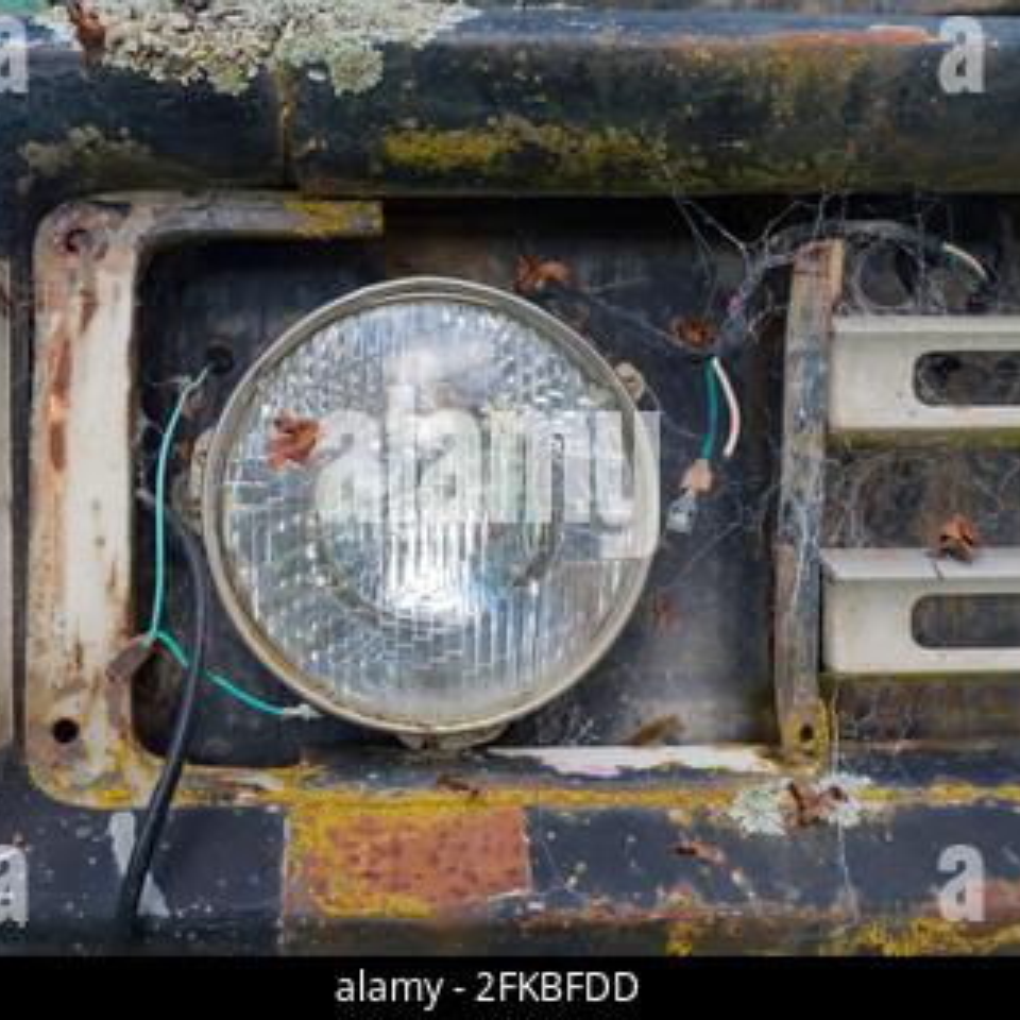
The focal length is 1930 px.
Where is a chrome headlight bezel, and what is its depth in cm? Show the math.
Pixel: (237, 431)
Edges: (272, 670), (565, 326)
Apparent size = √((565 - 272)² + (670 - 326)²) = 452 px
Actual size ≈ 17.5 cm
Depth = focal length · actual size / apparent size = 1930 · 17.5 / 452 = 74.7 cm
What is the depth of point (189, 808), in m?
0.738
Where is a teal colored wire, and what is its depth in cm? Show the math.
Pixel: (160, 562)
Edges: (183, 387), (221, 690)
Apparent size = √((221 - 183)² + (690 - 387)²) = 305 px
Actual size ≈ 12.4 cm
Depth = focal length · actual size / apparent size = 1930 · 12.4 / 305 = 78.5 cm
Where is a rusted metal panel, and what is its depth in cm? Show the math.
Pixel: (103, 463)
Edges: (46, 782), (154, 196)
Apparent size = √((154 - 46)² + (782 - 196)²) = 596 px
Actual size ≈ 23.4 cm
Depth = focal length · actual size / apparent size = 1930 · 23.4 / 596 = 75.8 cm
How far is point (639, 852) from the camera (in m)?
0.726
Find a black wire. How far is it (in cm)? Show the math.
Pixel: (176, 731)
Edges: (129, 945), (196, 537)
Apparent size = √((196 - 129)² + (945 - 537)²) = 413 px
Actual size ≈ 15.0 cm
Depth = focal length · actual size / apparent size = 1930 · 15.0 / 413 = 70.1 cm
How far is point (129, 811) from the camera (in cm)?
73.6
